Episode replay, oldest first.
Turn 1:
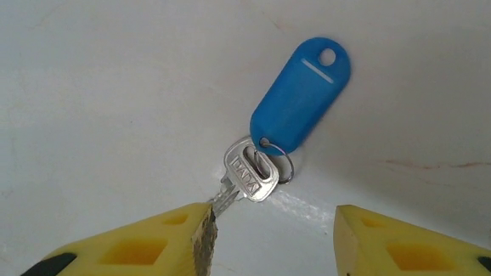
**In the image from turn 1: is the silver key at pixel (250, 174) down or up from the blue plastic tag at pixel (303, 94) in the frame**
Down

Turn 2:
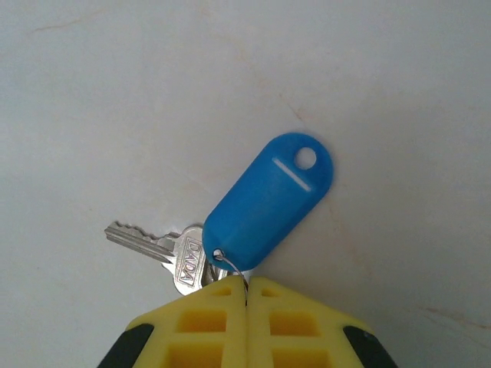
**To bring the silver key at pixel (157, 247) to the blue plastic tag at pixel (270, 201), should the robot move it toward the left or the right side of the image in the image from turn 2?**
Right

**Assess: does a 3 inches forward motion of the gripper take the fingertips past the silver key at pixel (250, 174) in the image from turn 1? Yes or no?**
Yes

